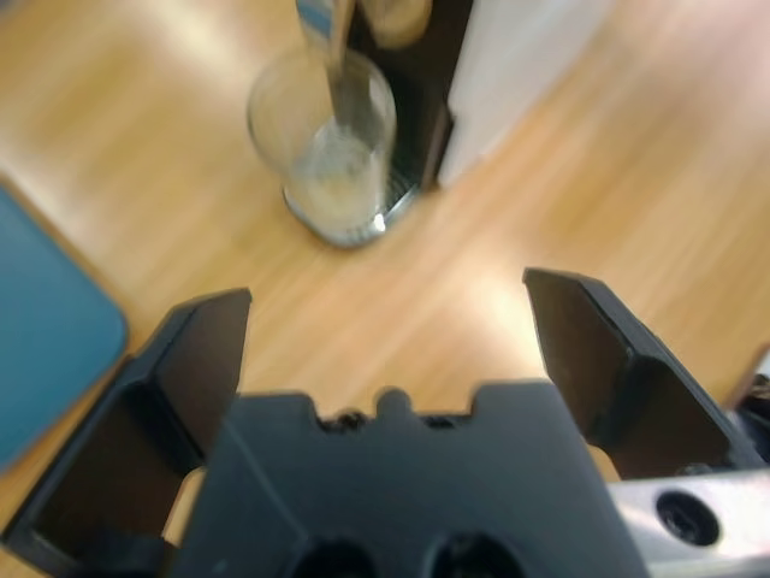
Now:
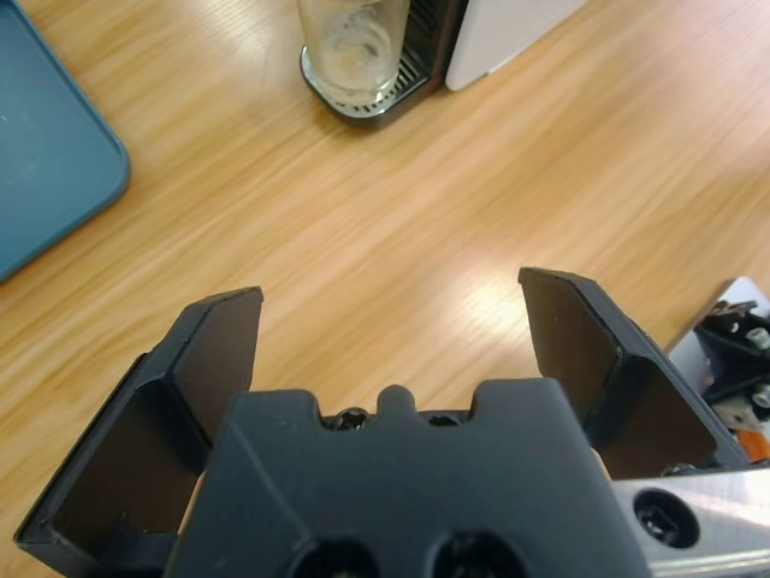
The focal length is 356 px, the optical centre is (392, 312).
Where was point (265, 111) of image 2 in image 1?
[251, 241]
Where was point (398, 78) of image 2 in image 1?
[385, 193]
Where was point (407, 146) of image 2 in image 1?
[403, 254]
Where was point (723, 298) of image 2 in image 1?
[761, 370]
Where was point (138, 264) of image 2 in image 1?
hidden
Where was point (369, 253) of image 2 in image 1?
[380, 378]
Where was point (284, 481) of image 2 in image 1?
on the gripper
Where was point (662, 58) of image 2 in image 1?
[669, 100]
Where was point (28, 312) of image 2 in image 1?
hidden
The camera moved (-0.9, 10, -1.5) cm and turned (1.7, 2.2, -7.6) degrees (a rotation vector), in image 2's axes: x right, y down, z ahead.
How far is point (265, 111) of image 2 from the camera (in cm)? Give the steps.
In image 1: (251, 241)
Lens distortion: small
Corrected for the turn = (251, 241) rotated by (-1.7, -2.2, 7.6) degrees = (246, 232)
Parallax in y = 232 - 111 = 121 px
Pixels from centre = 232 - 312 = -80 px
Depth = (focal length * move down - pixels from centre * move ahead) / parallax = (356 * 10 - (-80) * (-1.5)) / 121 = (3560 - 120) / 121 = 3440 / 121 = 28.4 cm
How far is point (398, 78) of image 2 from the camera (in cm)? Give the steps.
In image 1: (385, 193)
Lens distortion: small
Corrected for the turn = (385, 193) rotated by (-1.7, -2.2, 7.6) degrees = (386, 204)
Parallax in y = 204 - 78 = 126 px
Pixels from centre = 204 - 312 = -108 px
Depth = (focal length * move down - pixels from centre * move ahead) / parallax = (356 * 10 - (-108) * (-1.5)) / 126 = (3560 - 162) / 126 = 3398 / 126 = 27.0 cm
